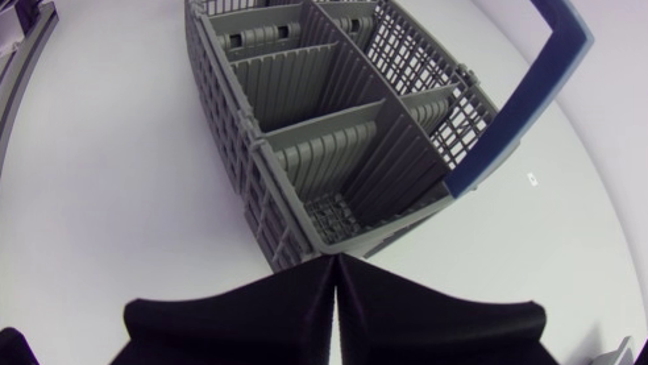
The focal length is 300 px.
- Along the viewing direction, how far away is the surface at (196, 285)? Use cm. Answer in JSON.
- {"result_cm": 18.9}
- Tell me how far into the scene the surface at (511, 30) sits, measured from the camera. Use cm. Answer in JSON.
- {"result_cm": 53.0}
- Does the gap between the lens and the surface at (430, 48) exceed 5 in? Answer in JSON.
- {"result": true}
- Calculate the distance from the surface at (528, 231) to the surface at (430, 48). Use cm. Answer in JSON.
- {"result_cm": 23.9}
